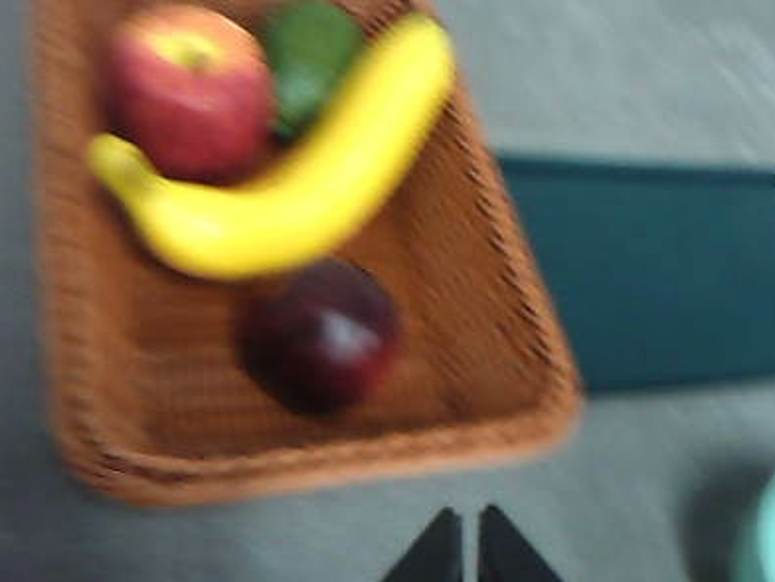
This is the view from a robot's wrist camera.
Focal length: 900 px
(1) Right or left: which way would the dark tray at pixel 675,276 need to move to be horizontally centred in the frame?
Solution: left
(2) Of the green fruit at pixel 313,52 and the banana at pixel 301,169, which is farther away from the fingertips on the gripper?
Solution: the green fruit
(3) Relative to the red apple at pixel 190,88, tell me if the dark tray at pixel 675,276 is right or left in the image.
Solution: right
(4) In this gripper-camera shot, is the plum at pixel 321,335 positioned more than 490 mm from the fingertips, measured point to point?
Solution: nope
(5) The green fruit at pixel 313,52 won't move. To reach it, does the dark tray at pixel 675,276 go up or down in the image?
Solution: up
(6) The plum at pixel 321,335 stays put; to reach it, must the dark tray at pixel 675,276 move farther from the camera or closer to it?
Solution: closer
